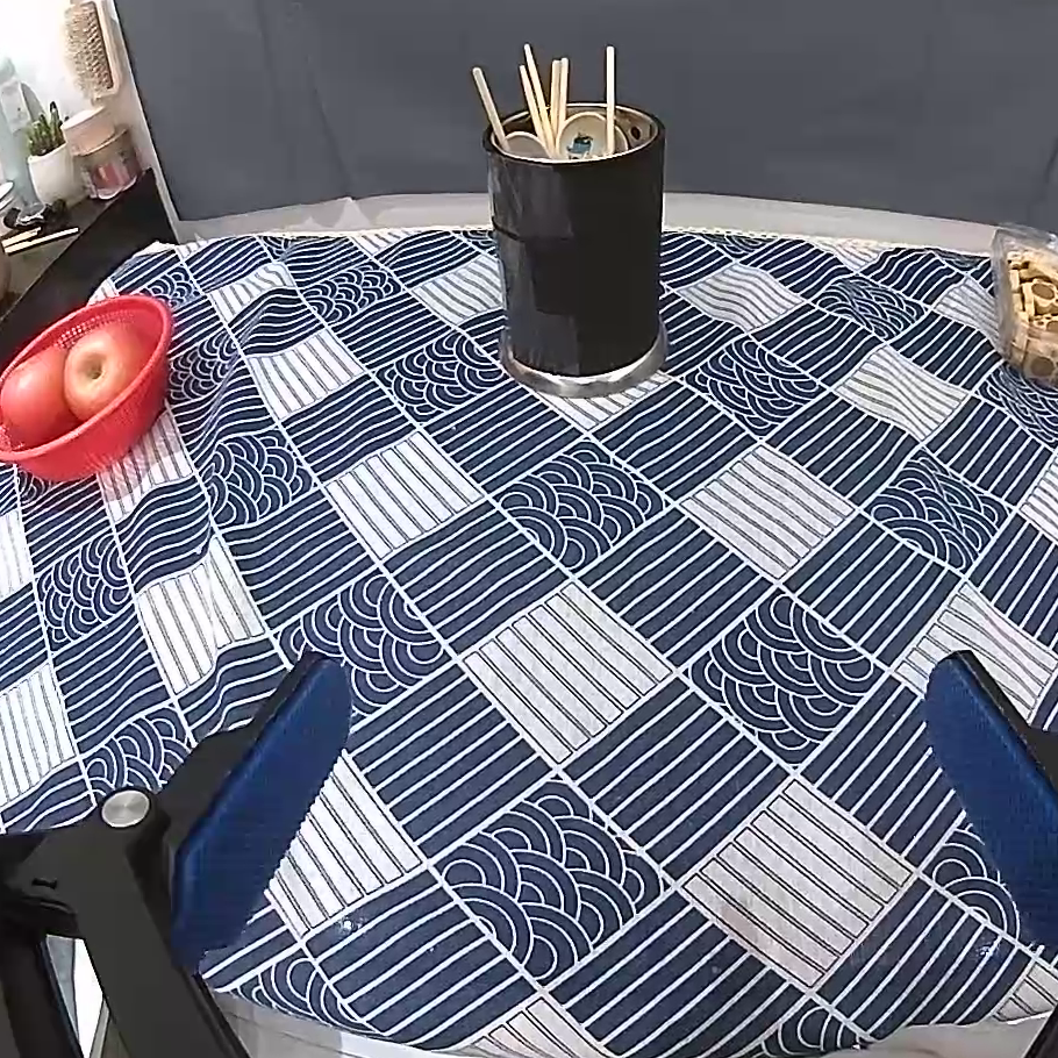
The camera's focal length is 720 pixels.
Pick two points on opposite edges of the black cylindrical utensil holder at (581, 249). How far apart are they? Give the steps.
Real size: about 9.6 cm
Edge pixels: (500, 260), (659, 246)
Size in pixels = sqrt((659 - 500)^2 + (260 - 246)^2) = 160 px
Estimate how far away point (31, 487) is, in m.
0.396
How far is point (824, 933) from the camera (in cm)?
24.3
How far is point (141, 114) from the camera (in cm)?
57.4
